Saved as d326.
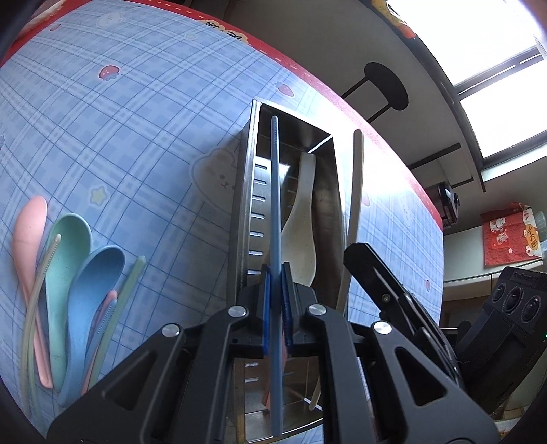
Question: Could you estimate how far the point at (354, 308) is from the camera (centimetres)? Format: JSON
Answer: {"answer_cm": 21.3}

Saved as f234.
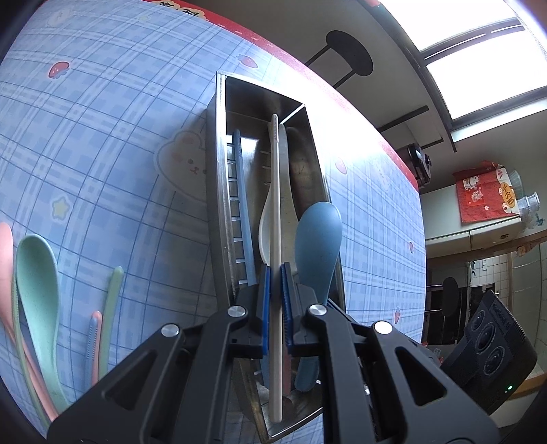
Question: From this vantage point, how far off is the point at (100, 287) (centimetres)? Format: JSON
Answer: {"answer_cm": 9.2}

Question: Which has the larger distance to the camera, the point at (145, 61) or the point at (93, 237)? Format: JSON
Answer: {"answer": "point at (145, 61)"}

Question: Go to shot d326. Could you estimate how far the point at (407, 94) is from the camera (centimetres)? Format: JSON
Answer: {"answer_cm": 75.7}

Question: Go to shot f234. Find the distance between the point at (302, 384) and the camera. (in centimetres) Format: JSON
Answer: {"answer_cm": 12.4}

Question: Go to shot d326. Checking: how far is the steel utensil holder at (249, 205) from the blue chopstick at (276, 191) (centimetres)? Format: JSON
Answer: {"answer_cm": 1.9}

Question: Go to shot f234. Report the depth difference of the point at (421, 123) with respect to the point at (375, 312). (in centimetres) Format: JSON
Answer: {"answer_cm": 76.6}

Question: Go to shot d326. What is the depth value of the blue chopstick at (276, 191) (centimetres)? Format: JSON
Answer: {"answer_cm": 13.7}

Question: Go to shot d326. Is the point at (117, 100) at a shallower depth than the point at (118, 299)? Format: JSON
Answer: {"answer": false}

